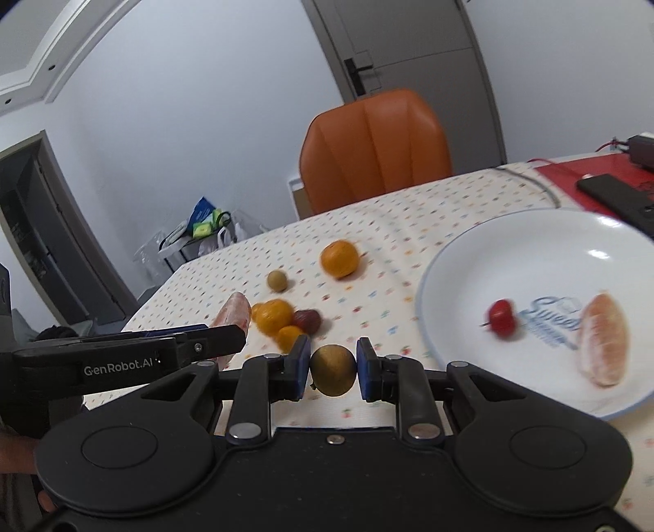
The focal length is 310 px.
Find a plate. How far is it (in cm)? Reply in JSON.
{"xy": [531, 244], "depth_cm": 23.5}
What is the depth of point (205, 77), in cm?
157.6
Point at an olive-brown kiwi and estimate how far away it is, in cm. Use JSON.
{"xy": [332, 370], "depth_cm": 11.7}
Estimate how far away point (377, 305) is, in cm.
28.1
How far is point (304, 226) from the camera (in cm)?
53.0
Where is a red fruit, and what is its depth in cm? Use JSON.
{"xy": [502, 316], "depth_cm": 18.1}
